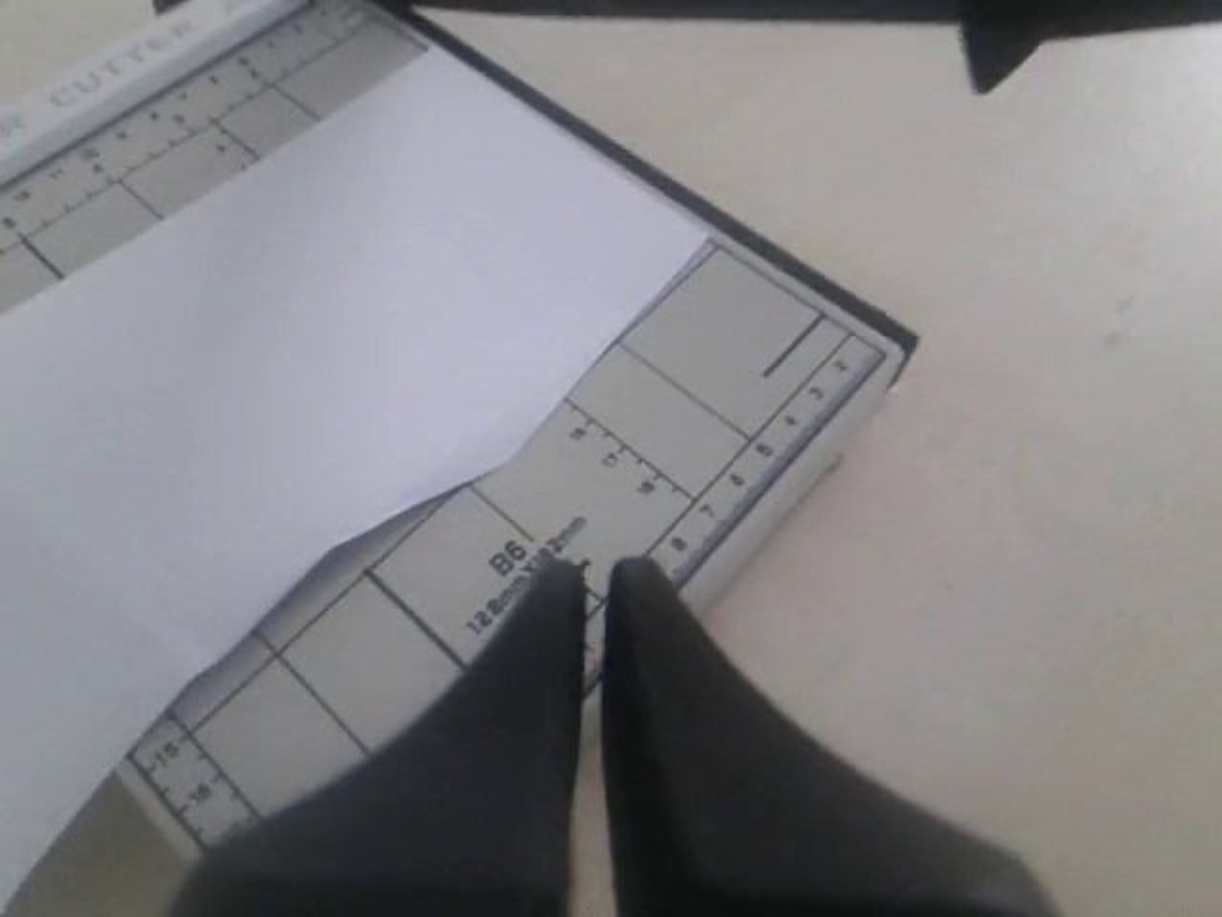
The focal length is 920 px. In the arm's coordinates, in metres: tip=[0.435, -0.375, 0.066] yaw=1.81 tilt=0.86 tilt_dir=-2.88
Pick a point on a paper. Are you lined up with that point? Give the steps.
Paper: pixel (346, 333)
Where the gripper would land if it went straight down: (593, 720)
Error right in the picture ≈ -0.060 m
Error up in the picture ≈ 0.088 m
Picture right, in the arm's axes = (cos(yaw), sin(yaw)) = (cos(1.81), sin(1.81)) = (-0.237, 0.972)
Picture up, in the arm's axes = (-sin(yaw), cos(yaw)) = (-0.972, -0.237)
Move = error right × picture right + error up × picture up = -0.060 × (-0.237, 0.972) + 0.088 × (-0.972, -0.237) = (-0.071, -0.079) m
Goal = tip + move = (0.435, -0.375) + (-0.071, -0.079) = (0.364, -0.454) m
Distance to move = √((-0.071)² + (-0.079)²) = 0.106 m
Lined up (within 0.02 m)? 0.106 ≥ 0.02, so no
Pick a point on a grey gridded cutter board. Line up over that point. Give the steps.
Grey gridded cutter board: pixel (732, 396)
Where the gripper would land if it went straight down: (593, 720)
Error right in the picture ≈ 0.031 m
Error up in the picture ≈ 0.072 m
Picture right, in the arm's axes = (cos(yaw), sin(yaw)) = (cos(1.81), sin(1.81)) = (-0.237, 0.972)
Picture up, in the arm's axes = (-sin(yaw), cos(yaw)) = (-0.972, -0.237)
Move = error right × picture right + error up × picture up = 0.031 × (-0.237, 0.972) + 0.072 × (-0.972, -0.237) = (-0.077, 0.013) m
Goal = tip + move = (0.435, -0.375) + (-0.077, 0.013) = (0.358, -0.362) m
Distance to move = √((-0.077)² + 0.013²) = 0.078 m
Lined up before moving (within 0.02 m)? 0.078 ≥ 0.02, so no
